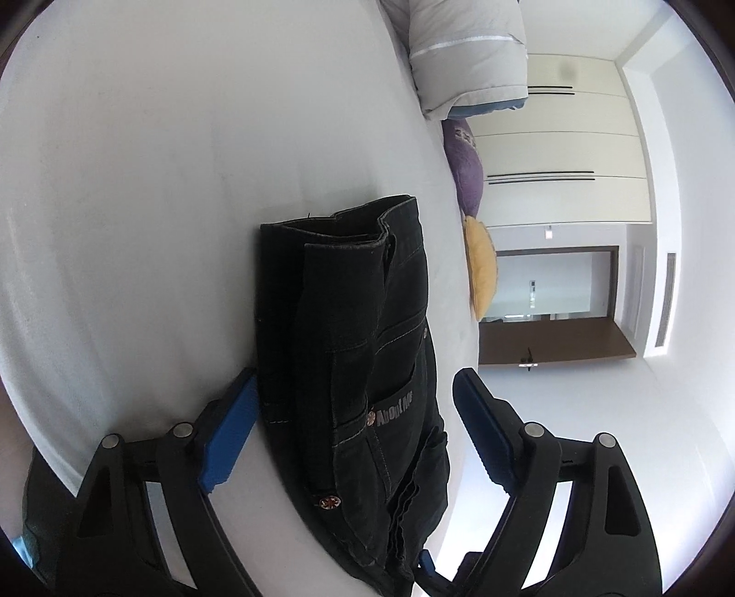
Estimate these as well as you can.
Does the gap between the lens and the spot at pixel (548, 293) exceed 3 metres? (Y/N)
Y
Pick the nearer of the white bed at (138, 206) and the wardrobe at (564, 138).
white bed
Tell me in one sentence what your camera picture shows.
It shows a black gripper over a folded black garment on a white bed, with cushions, cabinets and an open door beyond.
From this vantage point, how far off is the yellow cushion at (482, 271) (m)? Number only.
1.13
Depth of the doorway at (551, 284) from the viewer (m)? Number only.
3.49
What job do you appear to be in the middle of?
I seem to be folding or handling a dark garment on a bed.
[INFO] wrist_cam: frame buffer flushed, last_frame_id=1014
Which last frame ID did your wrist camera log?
Frame ID 1014
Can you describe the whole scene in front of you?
A folded black denim garment lies on a bed covered with a white sheet, between the jaws of my black gripper. Light-coloured, purple and yellow pillows or cushions sit along the far side of the bed. The view is turned on its side, with pale cabinets, an open brown door and white walls in the background.
